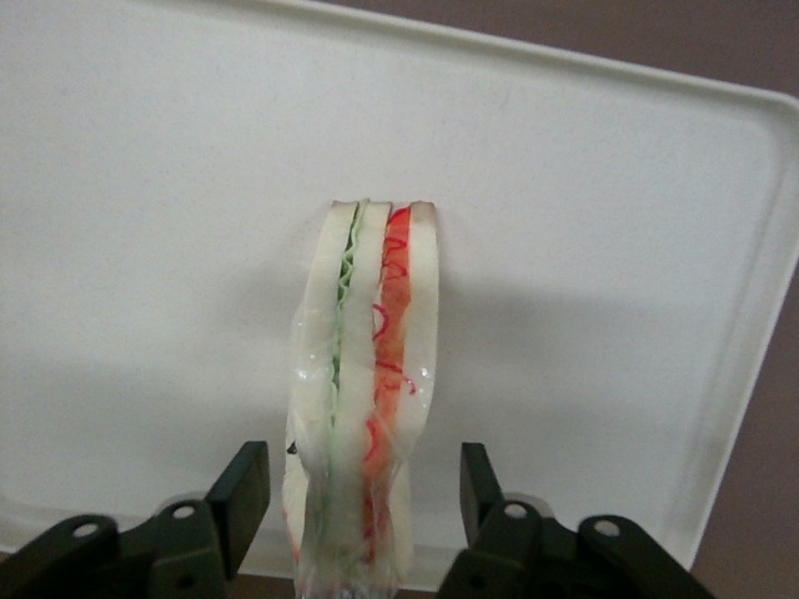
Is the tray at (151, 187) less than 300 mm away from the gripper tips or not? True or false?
true
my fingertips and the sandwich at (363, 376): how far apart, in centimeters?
3.1 cm
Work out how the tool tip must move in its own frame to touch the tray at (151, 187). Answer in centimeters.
9.6 cm to the left, 9.5 cm up, 6.2 cm forward
